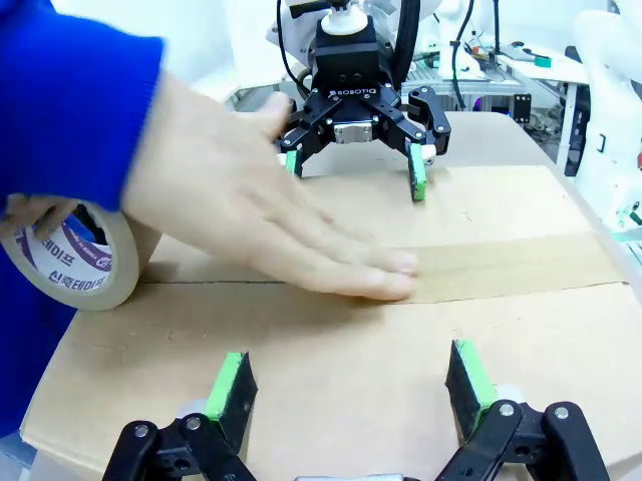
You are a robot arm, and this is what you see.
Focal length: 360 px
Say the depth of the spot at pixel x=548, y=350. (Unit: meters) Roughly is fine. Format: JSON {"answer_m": 0.14}
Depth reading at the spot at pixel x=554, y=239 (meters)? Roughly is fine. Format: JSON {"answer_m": 0.20}
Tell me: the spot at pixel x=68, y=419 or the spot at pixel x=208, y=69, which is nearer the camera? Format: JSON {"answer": "spot at pixel x=68, y=419"}
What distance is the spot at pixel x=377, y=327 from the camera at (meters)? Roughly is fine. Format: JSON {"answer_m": 0.17}
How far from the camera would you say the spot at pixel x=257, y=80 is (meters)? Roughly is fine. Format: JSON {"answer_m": 1.54}
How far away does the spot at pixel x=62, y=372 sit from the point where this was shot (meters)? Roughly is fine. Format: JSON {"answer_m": 0.16}
